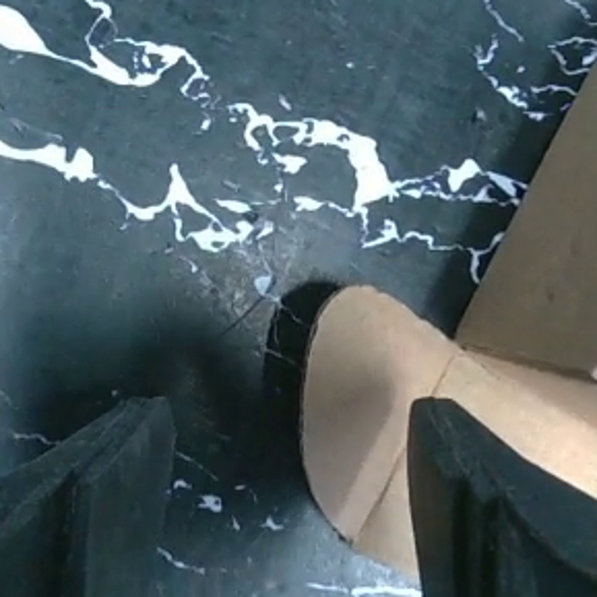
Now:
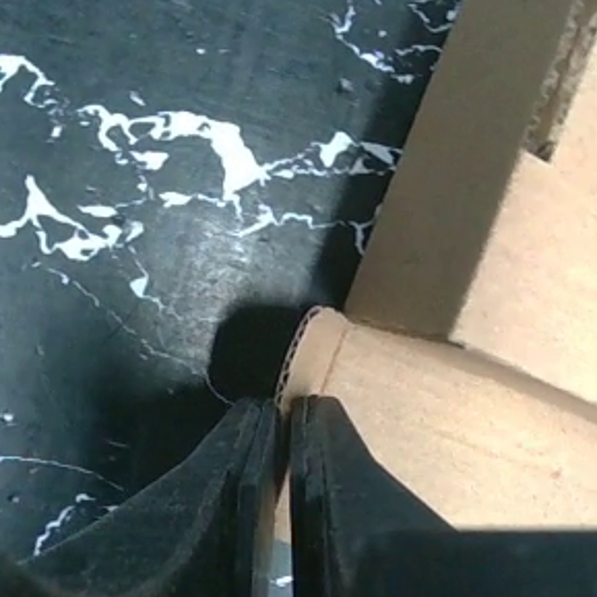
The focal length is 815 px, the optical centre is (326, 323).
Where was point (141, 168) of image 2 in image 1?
[280, 170]
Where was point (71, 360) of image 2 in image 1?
[188, 347]
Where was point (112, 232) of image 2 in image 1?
[244, 228]
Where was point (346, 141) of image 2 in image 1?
[473, 169]
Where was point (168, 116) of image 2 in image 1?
[311, 123]
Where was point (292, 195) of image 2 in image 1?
[417, 214]
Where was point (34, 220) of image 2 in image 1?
[172, 206]
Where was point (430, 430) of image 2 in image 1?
hidden
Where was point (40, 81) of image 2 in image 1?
[197, 74]
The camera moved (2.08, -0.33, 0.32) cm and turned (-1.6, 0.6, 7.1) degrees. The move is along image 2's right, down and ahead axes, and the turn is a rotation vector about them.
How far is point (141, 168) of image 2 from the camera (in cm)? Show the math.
Match in image 1: (280, 170)
Lens distortion: small
With the camera's turn undone = (280, 170) rotated by (1.6, -0.6, -7.1) degrees = (251, 154)
Shift in x = 251 − 141 = 110 px
Pixels from centre = 251 − 326 = -75 px
Depth = (focal length × move right − pixels from centre × move ahead) / shift = (815 × 2.08 − (-75) × 0.32) / 110 = (1695.2 − (-24)) / 110 = 1719.2 / 110 = 15.6 cm
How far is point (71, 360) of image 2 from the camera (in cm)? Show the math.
Match in image 1: (188, 347)
Lens distortion: small
With the camera's turn undone = (188, 347) rotated by (1.6, -0.6, -7.1) degrees = (182, 342)
Shift in x = 182 − 71 = 111 px
Pixels from centre = 182 − 326 = -144 px
Depth = (focal length × move right − pixels from centre × move ahead) / shift = (815 × 2.08 − (-144) × 0.32) / 111 = (1695.2 − (-46.08)) / 111 = 1741.28 / 111 = 15.7 cm
